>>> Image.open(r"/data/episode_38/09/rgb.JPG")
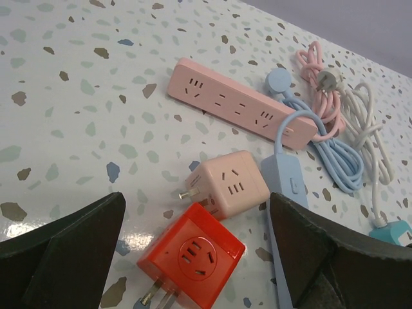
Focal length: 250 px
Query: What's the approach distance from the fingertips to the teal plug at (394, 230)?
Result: 6.4 centimetres
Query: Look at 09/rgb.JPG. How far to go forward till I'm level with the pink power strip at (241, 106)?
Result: 17.5 centimetres
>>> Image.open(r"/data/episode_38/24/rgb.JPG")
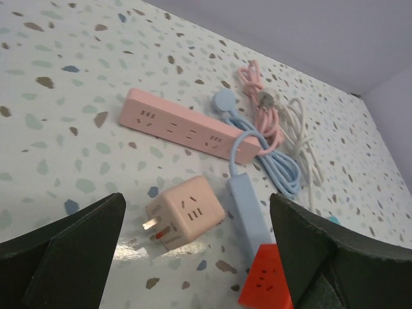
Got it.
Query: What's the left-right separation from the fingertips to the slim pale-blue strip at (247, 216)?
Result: 5.4 centimetres to the right
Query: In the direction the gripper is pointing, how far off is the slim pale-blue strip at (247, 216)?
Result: 6.9 centimetres
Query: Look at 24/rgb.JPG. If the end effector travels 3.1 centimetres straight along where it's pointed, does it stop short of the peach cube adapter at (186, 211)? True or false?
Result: True
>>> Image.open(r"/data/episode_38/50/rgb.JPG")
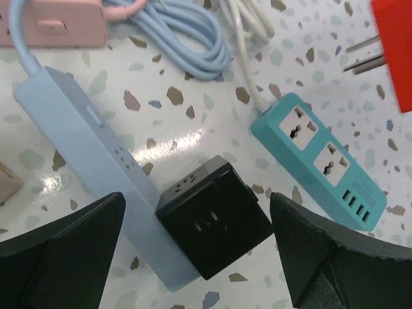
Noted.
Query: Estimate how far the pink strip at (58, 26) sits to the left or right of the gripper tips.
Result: 10.5 centimetres to the left
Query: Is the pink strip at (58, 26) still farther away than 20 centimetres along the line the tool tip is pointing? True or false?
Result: False
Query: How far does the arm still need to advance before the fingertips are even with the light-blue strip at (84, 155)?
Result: 2.4 centimetres
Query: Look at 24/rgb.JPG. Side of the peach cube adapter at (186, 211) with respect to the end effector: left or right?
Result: Left
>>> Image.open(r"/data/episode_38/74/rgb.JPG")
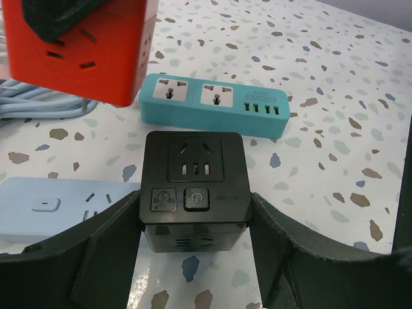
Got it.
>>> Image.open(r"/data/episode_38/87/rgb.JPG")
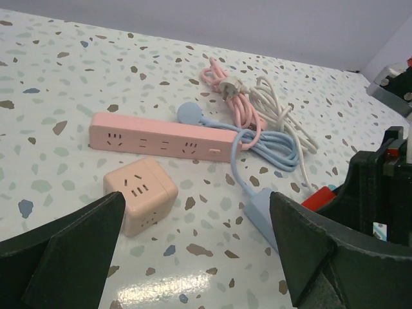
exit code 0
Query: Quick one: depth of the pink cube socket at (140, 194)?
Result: 24.2 centimetres
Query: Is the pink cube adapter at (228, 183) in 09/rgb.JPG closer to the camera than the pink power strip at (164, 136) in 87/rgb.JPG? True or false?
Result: True
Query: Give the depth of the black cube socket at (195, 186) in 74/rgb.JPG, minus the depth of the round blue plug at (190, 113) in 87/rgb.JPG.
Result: -24.3 centimetres
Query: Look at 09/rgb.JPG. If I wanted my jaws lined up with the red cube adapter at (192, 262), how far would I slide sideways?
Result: 0.5 centimetres to the left
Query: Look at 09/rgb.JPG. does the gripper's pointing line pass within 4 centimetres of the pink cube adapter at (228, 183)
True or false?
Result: False
